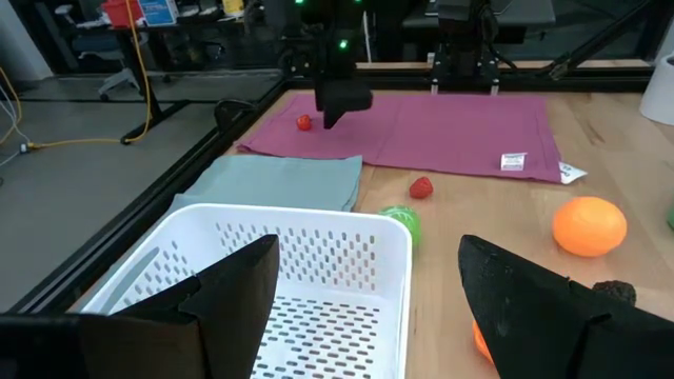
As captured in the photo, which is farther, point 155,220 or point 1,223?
point 1,223

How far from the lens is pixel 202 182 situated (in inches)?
18.26

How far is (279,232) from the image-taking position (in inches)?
11.05

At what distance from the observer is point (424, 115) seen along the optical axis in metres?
0.559

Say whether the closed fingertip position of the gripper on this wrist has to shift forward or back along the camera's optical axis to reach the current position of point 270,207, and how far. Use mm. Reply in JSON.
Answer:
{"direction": "forward", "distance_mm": 162}

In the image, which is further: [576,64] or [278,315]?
[576,64]

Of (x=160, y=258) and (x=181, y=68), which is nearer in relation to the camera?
(x=160, y=258)

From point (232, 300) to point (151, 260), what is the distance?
8.76 inches

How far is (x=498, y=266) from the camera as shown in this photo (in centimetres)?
8.3

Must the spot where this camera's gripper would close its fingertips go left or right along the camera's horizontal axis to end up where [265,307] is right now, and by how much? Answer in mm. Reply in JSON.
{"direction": "left", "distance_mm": 30}

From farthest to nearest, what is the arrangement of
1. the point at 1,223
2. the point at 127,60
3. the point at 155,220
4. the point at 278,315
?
the point at 127,60 > the point at 1,223 > the point at 155,220 > the point at 278,315

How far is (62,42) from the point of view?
3681 millimetres

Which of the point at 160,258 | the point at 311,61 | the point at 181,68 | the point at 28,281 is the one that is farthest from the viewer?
the point at 181,68

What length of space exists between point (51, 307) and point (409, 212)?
33.5 centimetres

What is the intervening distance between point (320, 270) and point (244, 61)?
12.161ft

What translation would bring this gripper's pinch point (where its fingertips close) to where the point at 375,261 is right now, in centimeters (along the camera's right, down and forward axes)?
(1.8, 3.6, 16.5)

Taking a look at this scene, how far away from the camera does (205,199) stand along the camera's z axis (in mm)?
432

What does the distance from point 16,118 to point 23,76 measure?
89.1cm

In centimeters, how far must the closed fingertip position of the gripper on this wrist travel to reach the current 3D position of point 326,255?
17.6

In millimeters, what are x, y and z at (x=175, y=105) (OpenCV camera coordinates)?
(-1456, -769, 2992)

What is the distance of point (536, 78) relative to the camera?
0.603 metres

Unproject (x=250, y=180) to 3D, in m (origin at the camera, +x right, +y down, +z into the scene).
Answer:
(-0.122, -0.017, 0.460)

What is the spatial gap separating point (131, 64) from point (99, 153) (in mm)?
743

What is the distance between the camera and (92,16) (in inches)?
128.64

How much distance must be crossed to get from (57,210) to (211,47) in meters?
2.314

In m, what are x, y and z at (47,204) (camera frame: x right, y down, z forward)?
(-1.726, 0.070, 1.989)

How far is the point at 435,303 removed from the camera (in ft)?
0.946
